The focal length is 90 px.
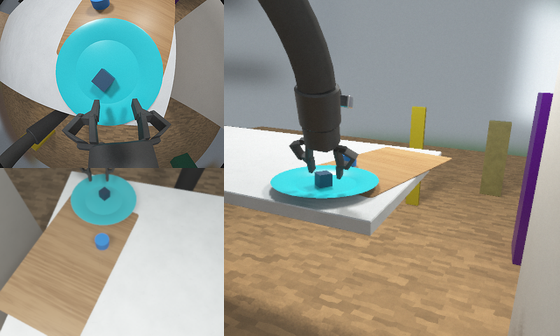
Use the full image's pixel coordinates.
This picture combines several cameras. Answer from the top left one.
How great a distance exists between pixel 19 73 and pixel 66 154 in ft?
7.01

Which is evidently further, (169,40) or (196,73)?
(196,73)

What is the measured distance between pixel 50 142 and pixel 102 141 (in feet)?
4.43

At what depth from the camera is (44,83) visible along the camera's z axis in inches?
7.22

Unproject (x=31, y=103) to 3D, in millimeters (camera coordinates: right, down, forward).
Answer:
(-1607, 390, 1143)

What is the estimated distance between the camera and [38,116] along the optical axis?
117.4 cm

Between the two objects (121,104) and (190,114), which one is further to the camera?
(190,114)

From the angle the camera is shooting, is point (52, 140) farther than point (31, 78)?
Yes

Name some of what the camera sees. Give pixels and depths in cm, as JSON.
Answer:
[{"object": "plate", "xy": [117, 58], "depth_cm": 15.6}, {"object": "cube", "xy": [103, 79], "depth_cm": 13.6}, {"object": "cylinder", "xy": [100, 4], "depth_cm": 12.4}]

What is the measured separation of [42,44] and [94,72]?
0.621 feet

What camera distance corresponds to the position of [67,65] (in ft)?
0.52

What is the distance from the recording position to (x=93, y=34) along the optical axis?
147 mm

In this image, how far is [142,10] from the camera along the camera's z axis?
0.454 ft

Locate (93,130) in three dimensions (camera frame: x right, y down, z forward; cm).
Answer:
(-1.9, 4.8, 7.7)

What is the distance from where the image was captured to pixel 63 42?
162 mm

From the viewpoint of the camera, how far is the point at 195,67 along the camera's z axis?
0.32 metres

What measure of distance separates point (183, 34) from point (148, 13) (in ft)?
1.79

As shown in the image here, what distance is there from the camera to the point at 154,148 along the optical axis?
3.591ft
